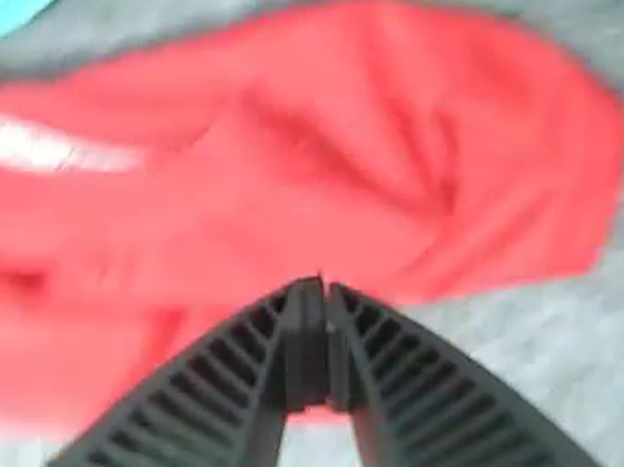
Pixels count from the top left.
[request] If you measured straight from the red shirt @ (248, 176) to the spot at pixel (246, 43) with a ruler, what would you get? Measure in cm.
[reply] 3.8 cm
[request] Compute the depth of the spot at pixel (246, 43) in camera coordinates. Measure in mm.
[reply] That's 227 mm.
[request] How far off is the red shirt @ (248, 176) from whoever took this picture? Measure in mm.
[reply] 220 mm from the camera.
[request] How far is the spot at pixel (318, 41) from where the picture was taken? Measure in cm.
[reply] Close to 22.2 cm.
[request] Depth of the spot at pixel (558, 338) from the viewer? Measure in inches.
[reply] About 9.9 in.
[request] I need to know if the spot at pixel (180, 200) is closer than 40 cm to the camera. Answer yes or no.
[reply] Yes.
